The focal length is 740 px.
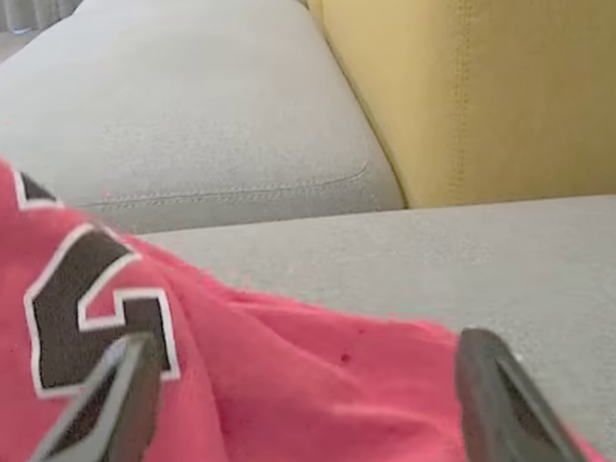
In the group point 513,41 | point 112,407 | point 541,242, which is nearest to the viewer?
point 112,407

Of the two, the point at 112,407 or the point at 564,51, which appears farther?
the point at 564,51

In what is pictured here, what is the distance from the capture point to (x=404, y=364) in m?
0.285

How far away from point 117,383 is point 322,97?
2.594ft

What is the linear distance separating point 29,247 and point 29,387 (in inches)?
1.63

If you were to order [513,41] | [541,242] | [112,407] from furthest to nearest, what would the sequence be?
[513,41] → [541,242] → [112,407]

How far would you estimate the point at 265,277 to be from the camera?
1.330 ft

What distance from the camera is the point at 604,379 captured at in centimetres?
31.0

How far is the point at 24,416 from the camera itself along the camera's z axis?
0.696ft

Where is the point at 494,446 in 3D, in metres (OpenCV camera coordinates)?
(0.022, 0.026, 0.087)

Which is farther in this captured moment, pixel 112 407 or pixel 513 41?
pixel 513 41

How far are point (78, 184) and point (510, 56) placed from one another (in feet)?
1.270

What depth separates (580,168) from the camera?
2.062ft

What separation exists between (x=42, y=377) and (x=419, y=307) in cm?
20.5

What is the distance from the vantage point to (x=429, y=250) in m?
0.431

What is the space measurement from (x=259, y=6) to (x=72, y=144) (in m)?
0.757

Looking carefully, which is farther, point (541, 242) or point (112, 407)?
point (541, 242)

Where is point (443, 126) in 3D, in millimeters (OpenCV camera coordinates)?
(115, -88, 640)

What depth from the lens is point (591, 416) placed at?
288 mm

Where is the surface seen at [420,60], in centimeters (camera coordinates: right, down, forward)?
(9.6, -14.5, 64.8)

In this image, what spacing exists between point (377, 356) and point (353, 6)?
0.837m

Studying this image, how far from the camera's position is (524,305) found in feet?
1.197

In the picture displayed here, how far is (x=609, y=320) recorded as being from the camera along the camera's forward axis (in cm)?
34.9
